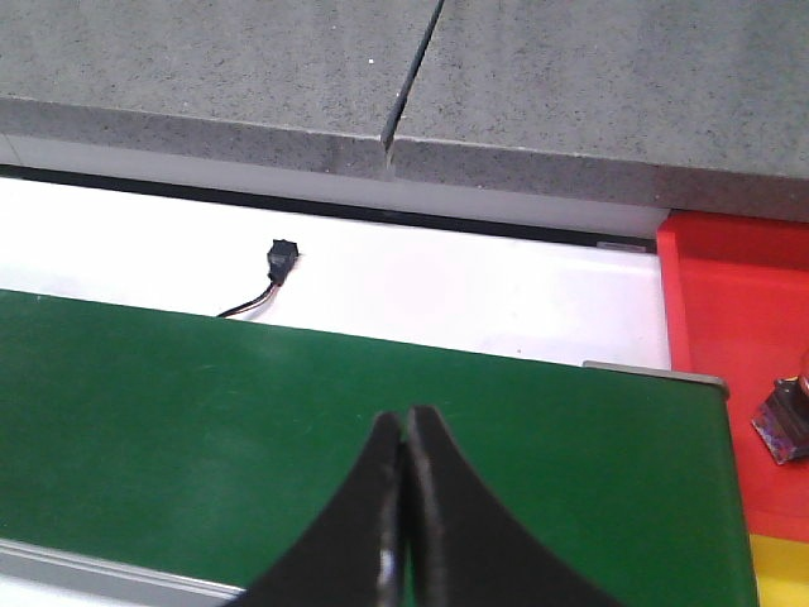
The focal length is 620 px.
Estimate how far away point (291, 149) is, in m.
0.493
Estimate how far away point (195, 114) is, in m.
0.496
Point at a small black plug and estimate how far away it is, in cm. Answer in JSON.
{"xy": [282, 256], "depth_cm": 50.6}
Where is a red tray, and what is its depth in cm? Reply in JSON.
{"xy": [735, 271], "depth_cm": 49.5}
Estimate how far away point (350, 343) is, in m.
0.371
